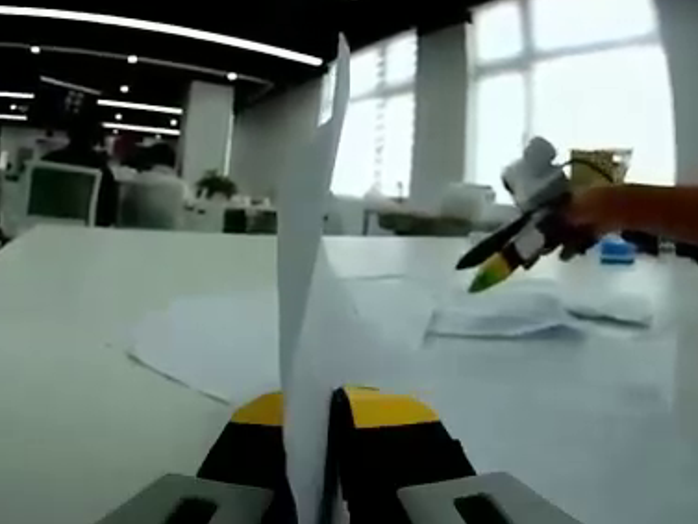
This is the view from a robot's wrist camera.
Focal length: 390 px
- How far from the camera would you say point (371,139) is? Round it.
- I'd say 13 feet.
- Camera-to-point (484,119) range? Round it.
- 10 feet or so.
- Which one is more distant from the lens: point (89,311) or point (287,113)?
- Point (287,113) sits farther back.
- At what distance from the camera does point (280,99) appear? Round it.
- Somewhere near 19 feet.
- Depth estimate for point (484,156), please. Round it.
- 10 feet.
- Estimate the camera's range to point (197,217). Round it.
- It's 10 feet away.
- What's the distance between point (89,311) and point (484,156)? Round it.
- Roughly 10 feet.
